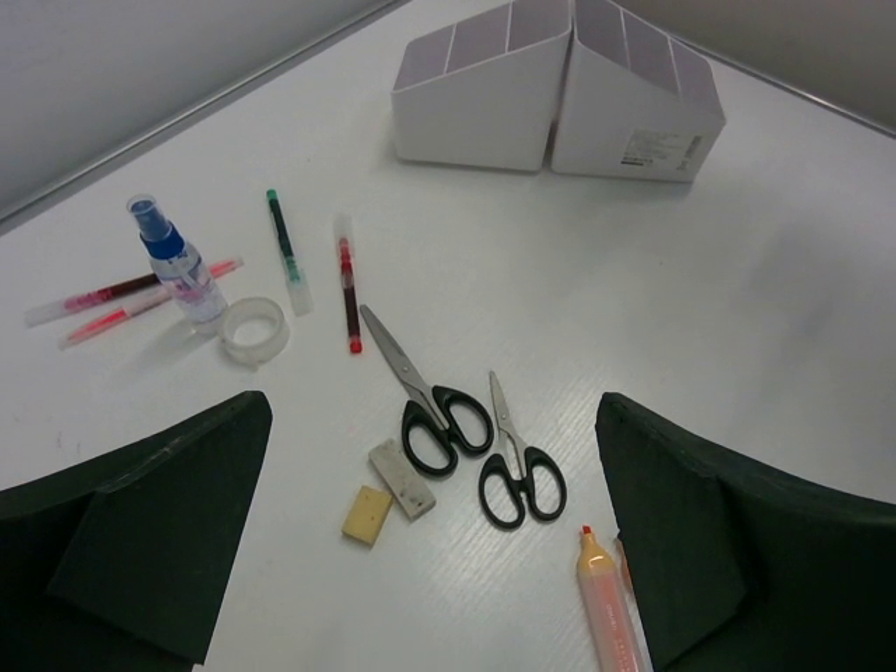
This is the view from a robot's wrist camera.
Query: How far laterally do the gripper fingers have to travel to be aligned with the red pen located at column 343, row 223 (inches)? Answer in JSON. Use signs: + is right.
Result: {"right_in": -3.6}
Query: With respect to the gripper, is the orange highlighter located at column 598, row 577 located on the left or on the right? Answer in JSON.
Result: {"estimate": "right"}
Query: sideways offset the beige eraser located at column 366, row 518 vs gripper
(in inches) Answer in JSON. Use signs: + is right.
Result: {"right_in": -1.9}
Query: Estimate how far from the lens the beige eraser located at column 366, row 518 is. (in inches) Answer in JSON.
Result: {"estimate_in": 13.7}
